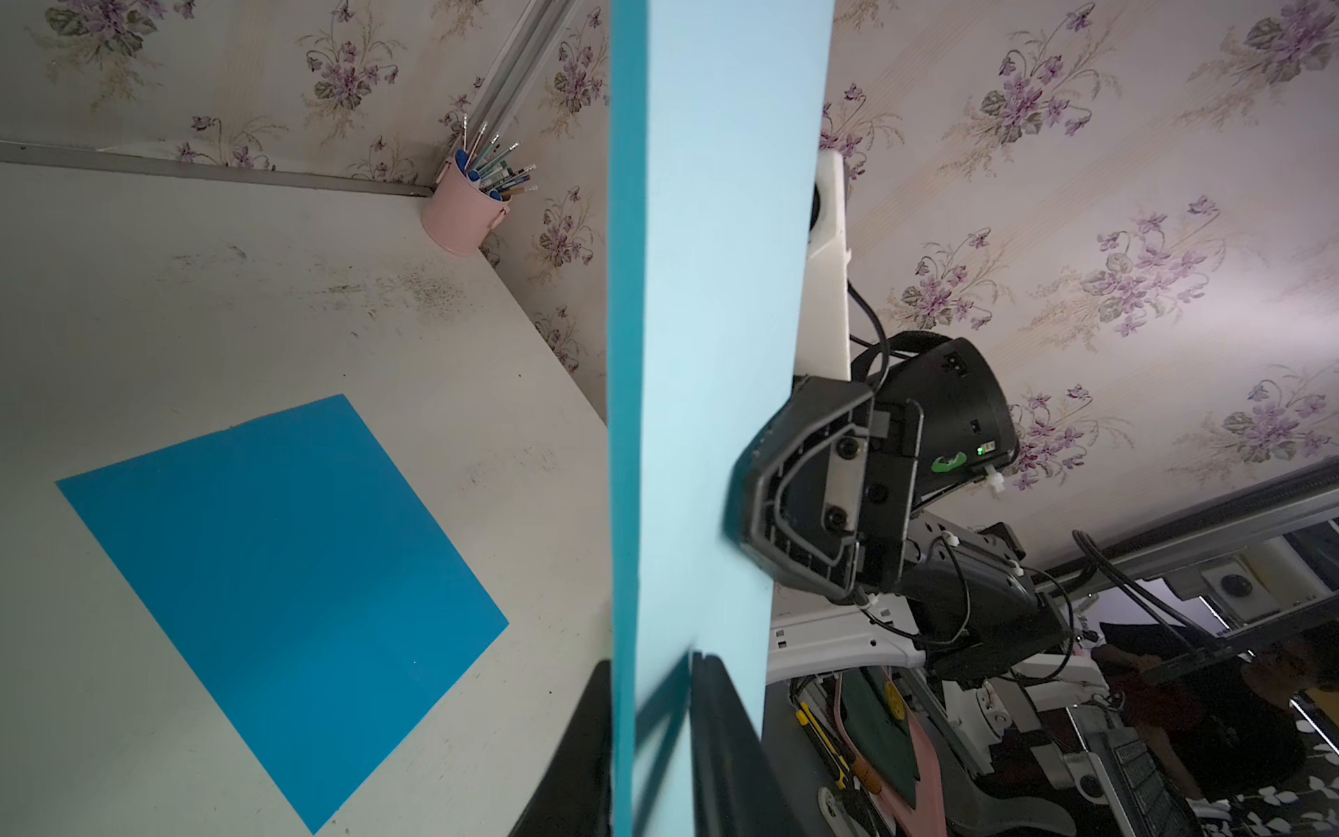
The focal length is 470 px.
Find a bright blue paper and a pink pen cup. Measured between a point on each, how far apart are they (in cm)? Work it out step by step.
Bright blue paper: pixel (276, 545), depth ~ 40.5 cm
Pink pen cup: pixel (462, 213), depth ~ 72.1 cm
Offset across the image ~ 39.4 cm
Depth offset = 72.1 - 40.5 = 31.6 cm
Total distance = sqrt(offset across the image**2 + depth offset**2) = sqrt(39.4**2 + 31.6**2) = 50.5 cm
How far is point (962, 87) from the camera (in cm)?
55.7
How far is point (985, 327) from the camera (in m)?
0.610
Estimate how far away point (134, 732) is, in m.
0.303
